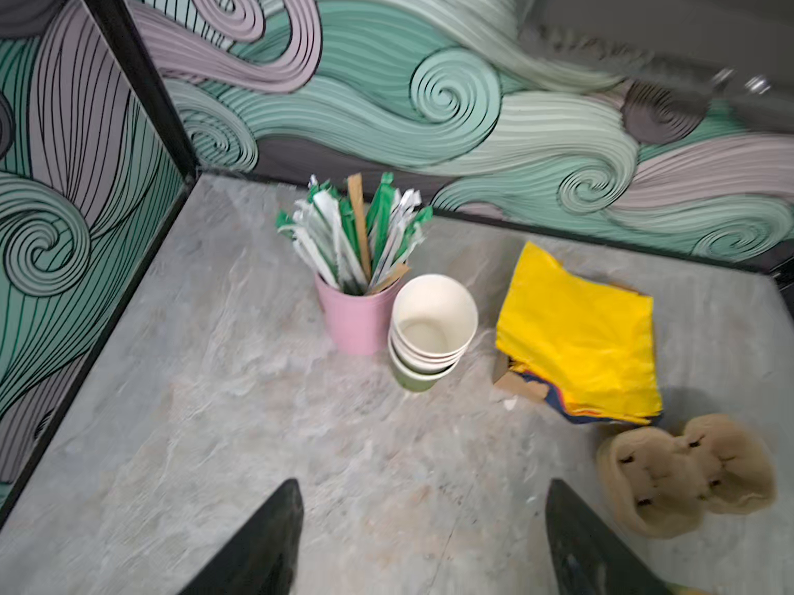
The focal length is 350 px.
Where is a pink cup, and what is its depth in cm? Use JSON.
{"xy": [356, 316], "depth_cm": 40.4}
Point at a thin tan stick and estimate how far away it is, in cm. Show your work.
Pixel: (356, 178)
Opposite edges: (354, 175), (365, 276)
Size in pixels = sqrt((365 - 354)**2 + (276 - 175)**2) = 102 px
Real size ~ 11.4 cm
Depth = focal length * real size / size in pixels = 350 * 11.4 / 102 = 39.1 cm
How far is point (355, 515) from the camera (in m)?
0.41
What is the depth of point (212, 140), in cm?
60.4
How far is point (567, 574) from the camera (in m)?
0.08
